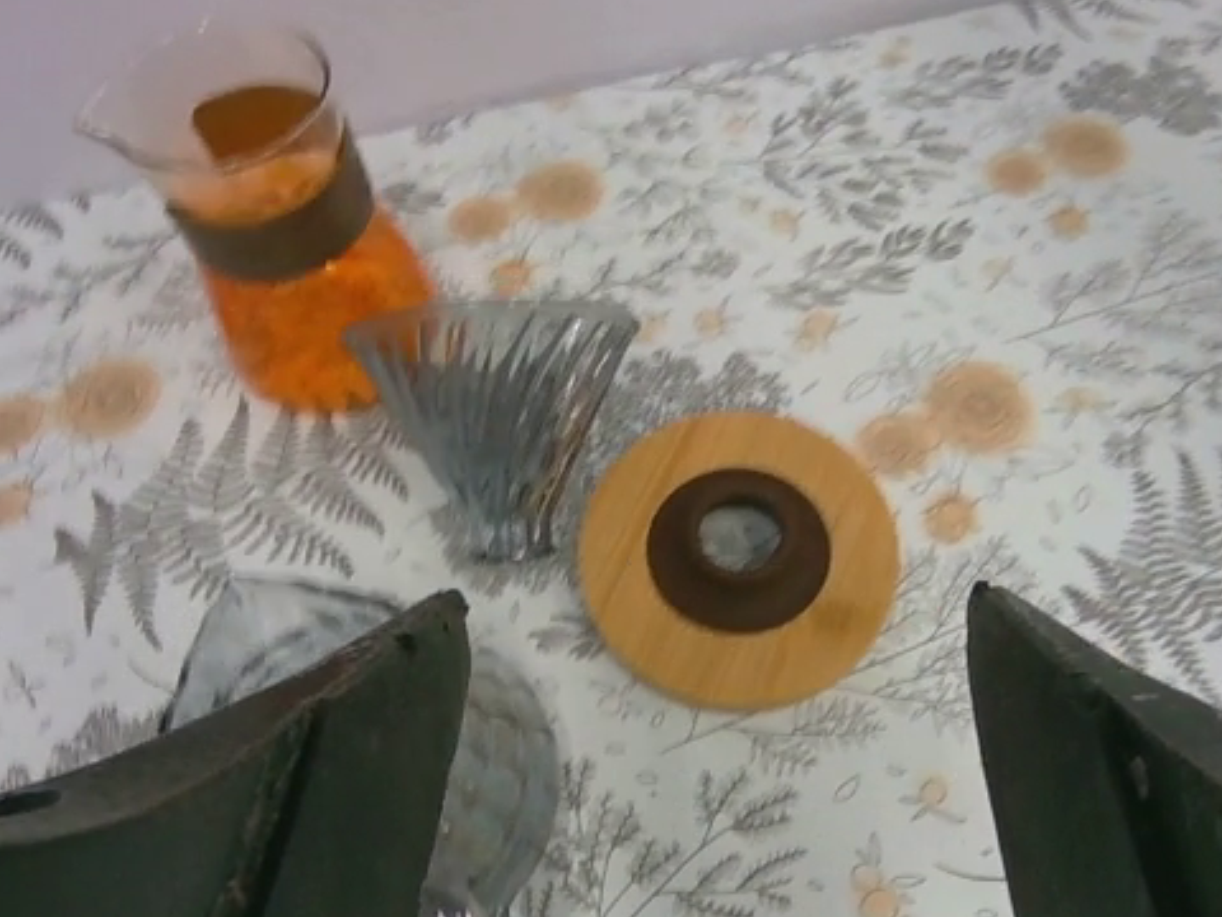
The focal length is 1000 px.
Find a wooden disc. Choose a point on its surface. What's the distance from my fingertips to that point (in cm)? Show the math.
Where the fingertips would meet: at (714, 619), depth: about 14.9 cm
Wooden disc: at (754, 638), depth: about 35.7 cm
Ahead = object depth - fingertip depth = 35.7 - 14.9 = 20.8 cm
Right of the fingertips: about 1.2 cm
Down from the fingertips: about 3.4 cm
Straight-line distance = sqrt(ahead^2 + right^2 + down^2) = sqrt(20.8^2 + 1.2^2 + 3.4^2) = 21.1 cm
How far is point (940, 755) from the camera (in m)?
0.350
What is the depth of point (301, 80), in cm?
35.1
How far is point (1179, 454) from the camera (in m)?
0.411
